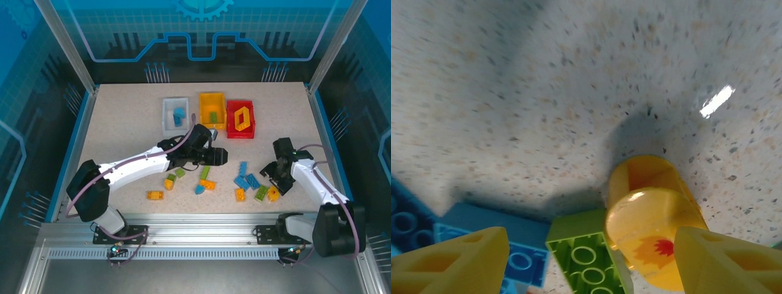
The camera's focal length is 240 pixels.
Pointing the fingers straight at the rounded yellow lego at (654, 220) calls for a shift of 0.026 meters right and 0.002 meters up.
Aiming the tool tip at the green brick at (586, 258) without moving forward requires 0.002 meters left and 0.038 meters down.
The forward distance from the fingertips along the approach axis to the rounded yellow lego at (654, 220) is 0.008 meters.
